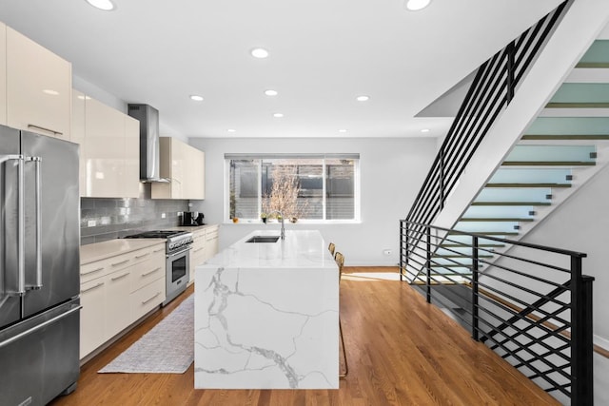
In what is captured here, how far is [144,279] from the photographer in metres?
3.39

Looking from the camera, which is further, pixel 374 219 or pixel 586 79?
pixel 374 219

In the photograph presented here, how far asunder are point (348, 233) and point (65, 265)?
4.97 metres

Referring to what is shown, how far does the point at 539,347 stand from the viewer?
3.67m

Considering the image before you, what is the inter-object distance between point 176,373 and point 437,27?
320 centimetres

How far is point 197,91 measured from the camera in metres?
3.70

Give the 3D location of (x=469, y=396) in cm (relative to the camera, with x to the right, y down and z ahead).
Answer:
(110, 129, 216)

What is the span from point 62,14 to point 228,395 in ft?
9.18

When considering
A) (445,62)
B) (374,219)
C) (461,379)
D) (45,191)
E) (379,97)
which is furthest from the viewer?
(374,219)

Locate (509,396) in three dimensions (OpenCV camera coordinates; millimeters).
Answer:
(1360, 1287, 2146)

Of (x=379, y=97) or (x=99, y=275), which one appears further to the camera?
(x=379, y=97)

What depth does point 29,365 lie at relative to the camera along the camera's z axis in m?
1.85

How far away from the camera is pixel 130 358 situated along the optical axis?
268 cm

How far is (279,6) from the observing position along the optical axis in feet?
6.84

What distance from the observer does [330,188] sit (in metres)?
6.61

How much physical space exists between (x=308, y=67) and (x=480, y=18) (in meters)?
1.41

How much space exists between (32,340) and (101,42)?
2.17m

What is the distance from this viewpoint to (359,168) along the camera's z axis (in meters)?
6.47

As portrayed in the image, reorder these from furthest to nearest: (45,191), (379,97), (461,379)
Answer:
1. (379,97)
2. (461,379)
3. (45,191)

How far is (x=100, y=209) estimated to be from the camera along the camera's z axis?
3.68m

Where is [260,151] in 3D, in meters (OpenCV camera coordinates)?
(-0.88, -1.02, 6.42)

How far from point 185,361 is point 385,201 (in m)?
4.79
